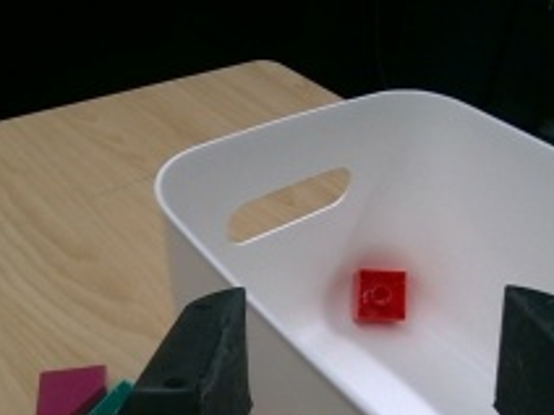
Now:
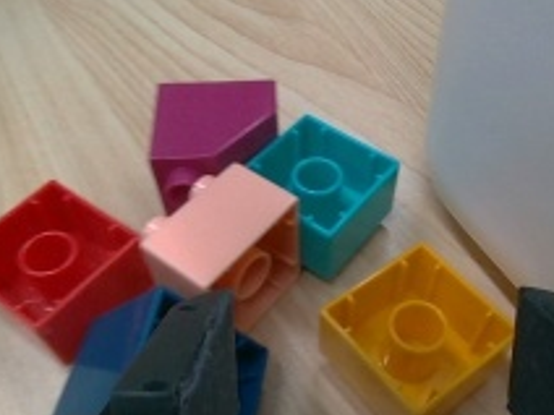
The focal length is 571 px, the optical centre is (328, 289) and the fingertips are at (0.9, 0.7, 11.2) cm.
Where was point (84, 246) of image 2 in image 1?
out of view
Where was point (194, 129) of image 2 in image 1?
[60, 398]
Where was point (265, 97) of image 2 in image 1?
[99, 376]
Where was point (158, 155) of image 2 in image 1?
out of view
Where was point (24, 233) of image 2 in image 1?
out of view
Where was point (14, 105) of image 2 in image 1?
out of view
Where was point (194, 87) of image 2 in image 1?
[60, 373]
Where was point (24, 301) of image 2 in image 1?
out of view
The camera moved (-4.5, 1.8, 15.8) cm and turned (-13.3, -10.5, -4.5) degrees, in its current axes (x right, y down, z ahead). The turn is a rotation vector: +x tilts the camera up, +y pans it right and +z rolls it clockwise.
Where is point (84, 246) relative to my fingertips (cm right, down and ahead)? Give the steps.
Same point in image 1: out of view, so can't triangulate
Depth ≈ 14.4 cm
Right of the camera = (x - centre x) * depth / focal length = (84 - 328) * 14.4 / 571 = -6.2 cm
Down from the camera = (y - centre y) * depth / focal length = (246 - 289) * 14.4 / 571 = -1.1 cm
Offset = (right, down, depth) - fingertips = (-6.2, -1.1, 14.4) - (0.9, 0.7, 11.2) = (-7.1, -1.8, 3.2) cm
Would closing now pinch that exact spot? no
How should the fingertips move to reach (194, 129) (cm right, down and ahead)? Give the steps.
Same point in image 1: (60, 398)
Lens distortion: small
Corrected for the turn = (60, 398) rotated by (13.3, 10.5, 4.5) degrees = (180, 246)
Shift in y = 246 - 129 = 117 px
Pixels from centre = 246 - 289 = -43 px
Depth = (focal length * move down - pixels from centre * move ahead) / shift = (571 * 1.8 - (-43) * 15.8) / 117 = (1027.8 - (-679.4)) / 117 = 1707.2 / 117 = 14.6 cm
Right of the camera = (x - centre x) * depth / focal length = (194 - 328) * 14.6 / 571 = -3.4 cm
Down from the camera = (y - centre y) * depth / focal length = (129 - 289) * 14.6 / 571 = -4.1 cm
Offset = (right, down, depth) - fingertips = (-3.4, -4.1, 14.6) - (0.9, 0.7, 11.2) = (-4.3, -4.8, 3.4) cm
Would closing now pinch that exact spot? no
